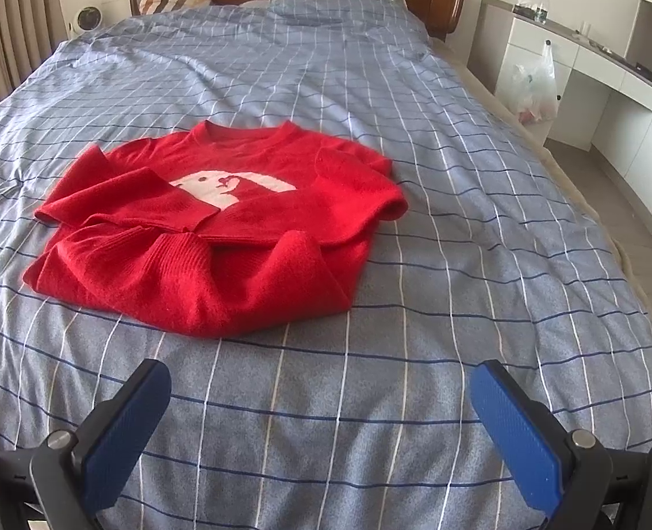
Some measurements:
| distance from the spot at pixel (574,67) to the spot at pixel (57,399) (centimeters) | 208.7 |
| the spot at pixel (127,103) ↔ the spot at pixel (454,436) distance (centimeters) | 75.9 |
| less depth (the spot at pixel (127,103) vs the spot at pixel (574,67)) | spot at pixel (127,103) |
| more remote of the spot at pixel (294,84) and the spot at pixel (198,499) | spot at pixel (294,84) |
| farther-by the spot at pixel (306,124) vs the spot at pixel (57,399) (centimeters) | 30.2 |
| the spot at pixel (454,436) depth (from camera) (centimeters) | 23.5 |
